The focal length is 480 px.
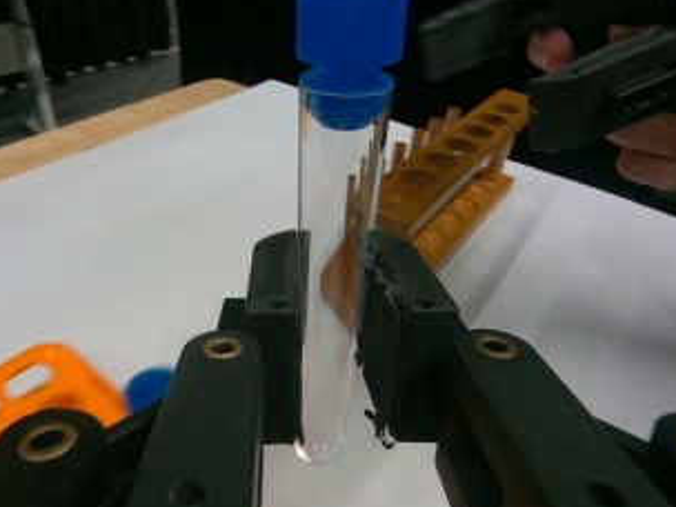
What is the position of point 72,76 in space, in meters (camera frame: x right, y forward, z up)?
(-1.208, 2.073, 0.806)

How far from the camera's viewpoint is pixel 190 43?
1.425 m

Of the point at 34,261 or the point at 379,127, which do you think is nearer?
the point at 379,127

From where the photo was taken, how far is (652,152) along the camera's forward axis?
220mm

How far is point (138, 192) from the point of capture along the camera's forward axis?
384 millimetres

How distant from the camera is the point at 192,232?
35.2cm

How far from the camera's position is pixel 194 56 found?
4.726ft

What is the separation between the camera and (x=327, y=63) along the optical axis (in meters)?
0.060

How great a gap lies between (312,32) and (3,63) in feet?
6.194

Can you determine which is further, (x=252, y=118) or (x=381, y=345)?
(x=252, y=118)

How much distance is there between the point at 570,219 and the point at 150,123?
436 millimetres

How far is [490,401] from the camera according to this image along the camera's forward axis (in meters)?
0.062

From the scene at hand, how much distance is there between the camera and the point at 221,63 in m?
1.389

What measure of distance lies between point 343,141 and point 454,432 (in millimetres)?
47

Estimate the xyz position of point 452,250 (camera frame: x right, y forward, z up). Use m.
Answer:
(0.082, 0.365, 0.002)

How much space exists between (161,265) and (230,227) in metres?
0.065

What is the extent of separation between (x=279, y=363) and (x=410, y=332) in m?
0.021

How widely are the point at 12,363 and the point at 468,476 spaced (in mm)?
194

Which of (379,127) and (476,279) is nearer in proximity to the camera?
(379,127)

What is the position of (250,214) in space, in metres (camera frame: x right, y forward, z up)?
(-0.070, 0.379, 0.031)

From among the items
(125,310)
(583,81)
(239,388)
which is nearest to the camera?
(239,388)

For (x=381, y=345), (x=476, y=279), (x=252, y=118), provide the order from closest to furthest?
1. (x=381, y=345)
2. (x=476, y=279)
3. (x=252, y=118)

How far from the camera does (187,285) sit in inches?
12.08
